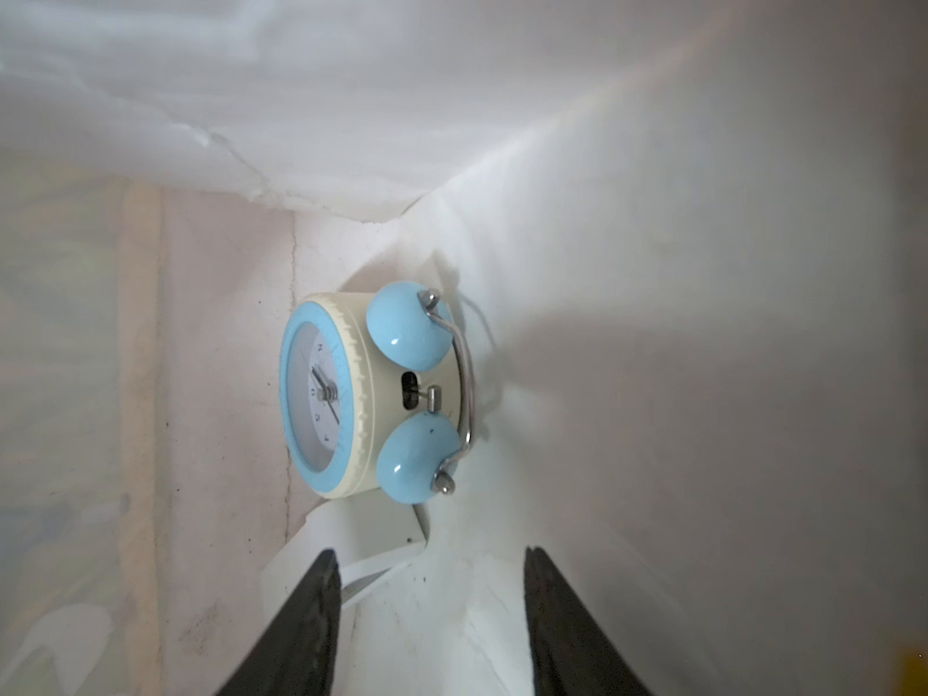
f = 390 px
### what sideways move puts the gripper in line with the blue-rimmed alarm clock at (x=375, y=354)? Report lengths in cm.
2.0 left

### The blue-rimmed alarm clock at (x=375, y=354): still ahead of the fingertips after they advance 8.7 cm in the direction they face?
no

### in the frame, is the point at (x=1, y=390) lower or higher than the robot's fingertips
higher

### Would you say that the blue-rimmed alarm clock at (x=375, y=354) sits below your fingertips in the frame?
no

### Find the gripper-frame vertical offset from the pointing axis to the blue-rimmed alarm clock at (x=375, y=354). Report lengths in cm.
2.2 up

